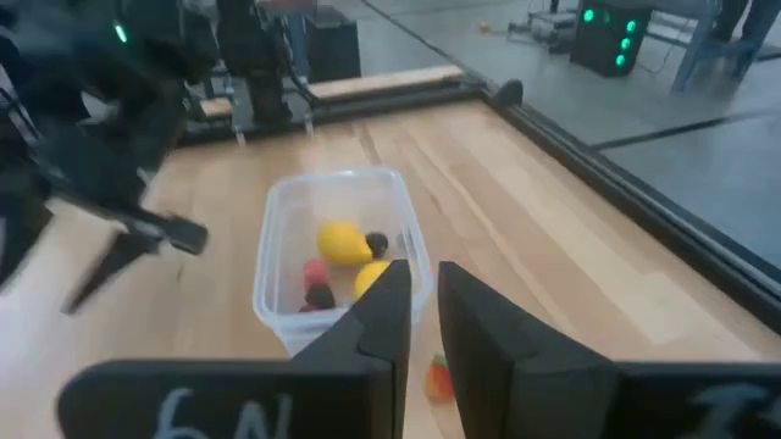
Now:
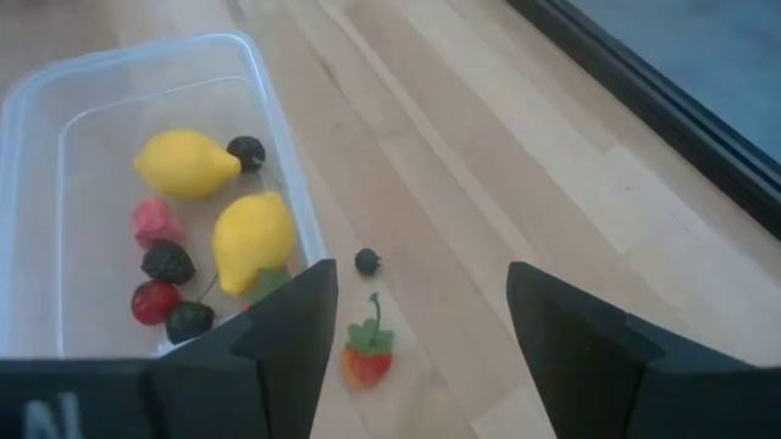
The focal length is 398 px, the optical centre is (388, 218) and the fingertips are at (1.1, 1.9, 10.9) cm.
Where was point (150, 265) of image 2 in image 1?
[310, 295]
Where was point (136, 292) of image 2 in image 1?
[300, 309]
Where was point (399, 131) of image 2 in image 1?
[482, 243]
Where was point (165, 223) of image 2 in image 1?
[323, 273]
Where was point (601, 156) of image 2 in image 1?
[641, 277]
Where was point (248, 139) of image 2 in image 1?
[380, 234]
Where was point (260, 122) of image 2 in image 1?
[386, 227]
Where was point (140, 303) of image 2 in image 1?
[303, 312]
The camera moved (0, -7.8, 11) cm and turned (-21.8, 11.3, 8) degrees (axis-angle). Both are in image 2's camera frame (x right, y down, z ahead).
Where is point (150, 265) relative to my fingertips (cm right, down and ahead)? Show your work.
Match in image 1: (310, 295)
Lens distortion: small
Without the rotation = (310, 295) rotated by (21.8, -11.3, -8) degrees = (226, 158)
Disparity in y = 158 - 265 = -107 px
Pixels from centre = 158 - 218 = -60 px
Depth = (focal length · move down - pixels from centre · move ahead) / disparity = (398 · (-7.8) - (-60) · 11) / (-107) = (-3104.4 - (-660)) / (-107) = -2444.4 / (-107) = 22.8 cm
Right of the camera = (x - centre x) · depth / focal length = (150 - 388) · 22.8 / 398 = -13.6 cm
Down from the camera = (y - centre y) · depth / focal length = (265 - 218) · 22.8 / 398 = 2.7 cm
Offset = (right, down, depth) - fingertips = (-13.6, 2.7, 22.8) - (1.1, 1.9, 10.9) = (-14.7, 0.8, 11.9) cm
Between the fingers? no
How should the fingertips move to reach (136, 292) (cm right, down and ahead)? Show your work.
Match in image 1: (300, 309)
Lens distortion: small
Without the rotation = (300, 309) rotated by (21.8, -11.3, -8) degrees = (218, 174)
Disparity in y = 174 - 292 = -118 px
Pixels from centre = 174 - 218 = -44 px
Depth = (focal length · move down - pixels from centre · move ahead) / disparity = (398 · (-7.8) - (-44) · 11) / (-118) = (-3104.4 - (-484)) / (-118) = -2620.4 / (-118) = 22.2 cm
Right of the camera = (x - centre x) · depth / focal length = (136 - 388) · 22.2 / 398 = -14.1 cm
Down from the camera = (y - centre y) · depth / focal length = (292 - 218) · 22.2 / 398 = 4.1 cm
Offset = (right, down, depth) - fingertips = (-14.1, 4.1, 22.2) - (1.1, 1.9, 10.9) = (-15.2, 2.2, 11.3) cm
Between the fingers? no
